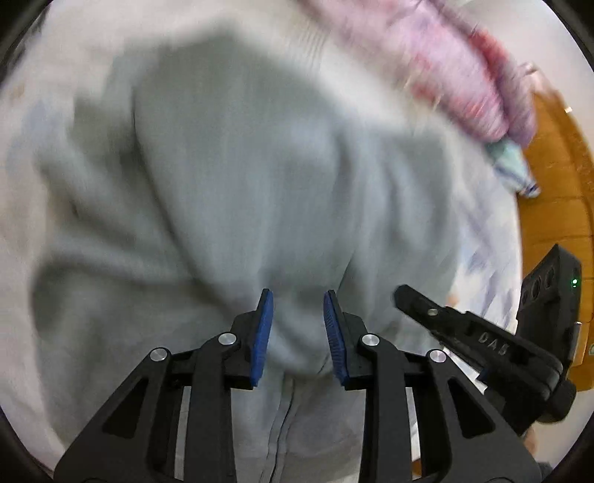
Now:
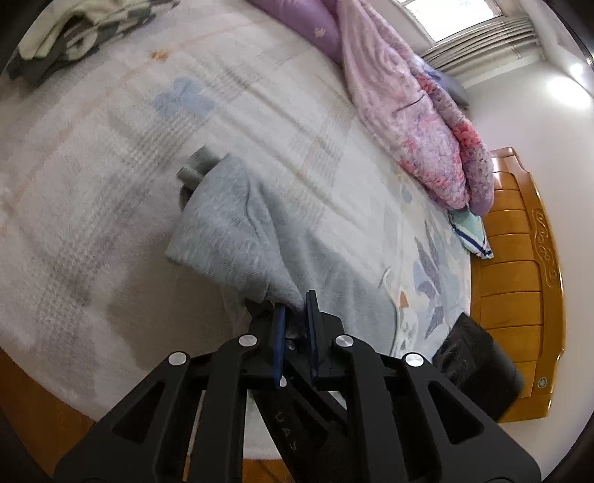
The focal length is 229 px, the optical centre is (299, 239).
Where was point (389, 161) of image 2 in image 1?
[396, 93]
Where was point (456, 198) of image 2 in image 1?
[494, 128]
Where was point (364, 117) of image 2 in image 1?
[344, 35]
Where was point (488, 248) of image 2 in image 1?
[532, 182]
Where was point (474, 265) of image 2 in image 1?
[520, 205]
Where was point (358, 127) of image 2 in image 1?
[337, 50]
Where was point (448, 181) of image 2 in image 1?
[482, 106]
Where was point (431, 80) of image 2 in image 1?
out of view
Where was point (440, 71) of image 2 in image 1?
out of view
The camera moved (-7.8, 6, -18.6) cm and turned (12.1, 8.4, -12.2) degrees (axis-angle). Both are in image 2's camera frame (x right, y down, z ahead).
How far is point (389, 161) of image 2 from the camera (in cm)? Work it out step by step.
Match in image 1: (396, 93)
Lens distortion: too large to triangulate
Depth by eye ~ 58.2 cm
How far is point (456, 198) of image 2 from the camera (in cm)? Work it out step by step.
Match in image 1: (494, 128)
Lens distortion: too large to triangulate
Depth by eye ~ 70.9 cm
